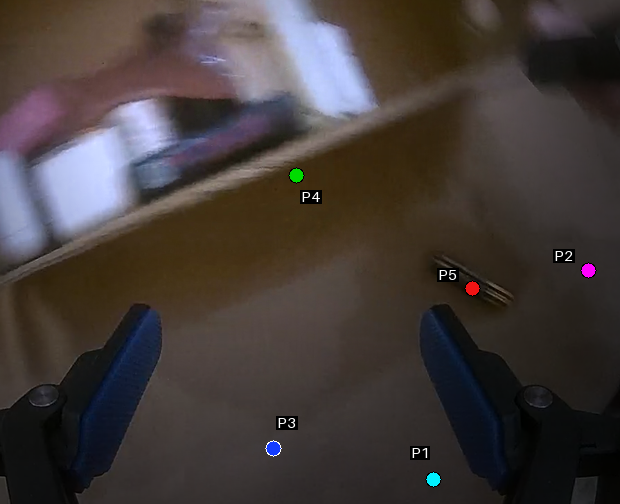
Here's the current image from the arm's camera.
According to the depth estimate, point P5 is 193 mm from the camera.
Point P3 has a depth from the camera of 175 mm.
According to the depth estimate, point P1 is 176 mm from the camera.
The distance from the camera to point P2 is 198 mm.
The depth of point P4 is 198 mm.
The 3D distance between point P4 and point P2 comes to 166 mm.
